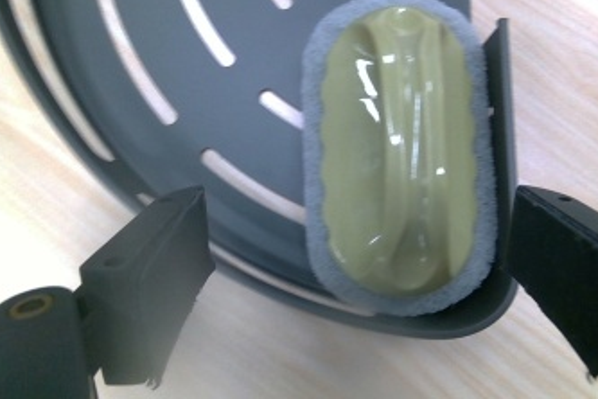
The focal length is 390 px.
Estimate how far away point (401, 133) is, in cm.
14.0
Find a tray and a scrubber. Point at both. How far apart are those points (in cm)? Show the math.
Tray: pixel (105, 49), depth ~ 19.6 cm
Scrubber: pixel (397, 148), depth ~ 13.9 cm
Offset across the image ~ 14.8 cm
Depth offset = 19.6 - 13.9 = 5.7 cm
Distance = sqrt(offset across the image**2 + depth offset**2) = sqrt(14.8**2 + 5.7**2) = 15.9 cm
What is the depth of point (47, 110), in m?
0.154
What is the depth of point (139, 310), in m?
0.064
